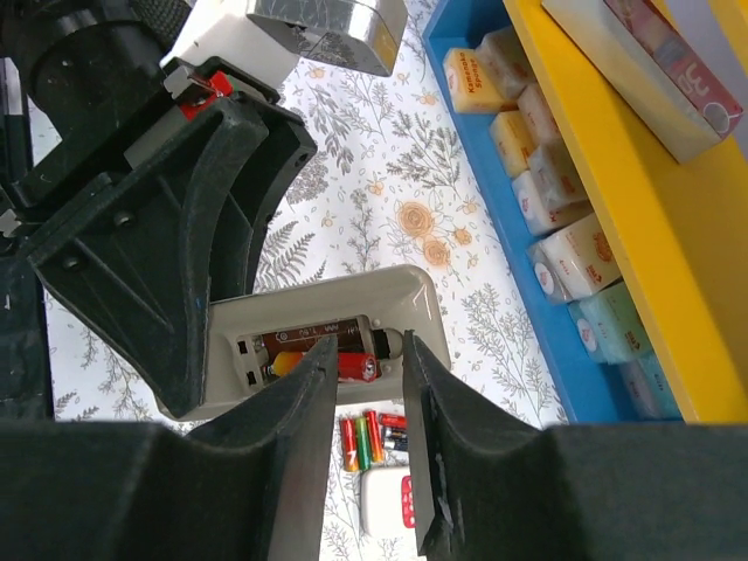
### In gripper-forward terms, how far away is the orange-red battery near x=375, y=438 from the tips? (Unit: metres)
Looks like 0.072 m.

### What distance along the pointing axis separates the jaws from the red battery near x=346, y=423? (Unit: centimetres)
Still 8.1 cm.

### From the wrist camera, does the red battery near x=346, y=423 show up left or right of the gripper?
Left, I think.

